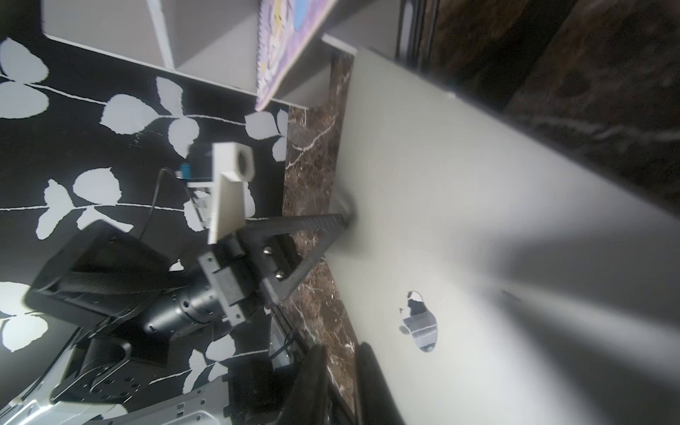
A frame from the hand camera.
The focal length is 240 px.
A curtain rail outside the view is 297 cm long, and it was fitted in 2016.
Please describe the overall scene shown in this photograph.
The view is turned sideways and partly blurred, showing a pale silver panel with an apple-shaped logo on a brown, marble-patterned surface. A black mechanical arm is beside it, in front of a black background decorated with white leaves. A white shelf-like structure and a colourful illustrated item appear near the top edge.
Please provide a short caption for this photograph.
A black mechanical arm stands beside a silver panel with an apple-shaped logo.
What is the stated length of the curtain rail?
It is 297 cm.
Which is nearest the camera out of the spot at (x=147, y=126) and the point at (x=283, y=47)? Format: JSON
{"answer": "point at (x=283, y=47)"}
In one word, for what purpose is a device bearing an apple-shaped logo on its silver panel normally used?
Computing
